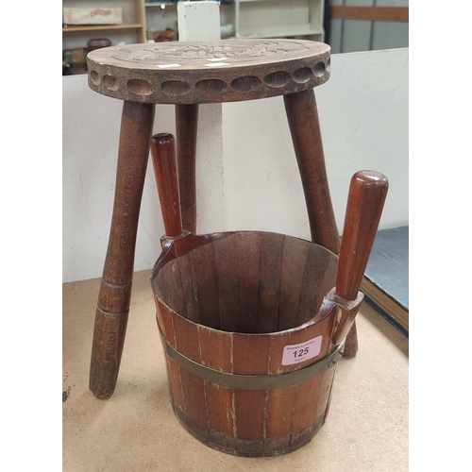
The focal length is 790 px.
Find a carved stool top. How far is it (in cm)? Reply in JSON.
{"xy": [208, 70], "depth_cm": 83.6}
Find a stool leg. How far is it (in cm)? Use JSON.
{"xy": [120, 249], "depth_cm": 96.6}
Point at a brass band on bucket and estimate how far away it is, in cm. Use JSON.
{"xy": [253, 379], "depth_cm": 86.4}
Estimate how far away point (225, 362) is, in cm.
86.0
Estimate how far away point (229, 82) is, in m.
0.845
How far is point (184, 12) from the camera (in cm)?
115.5
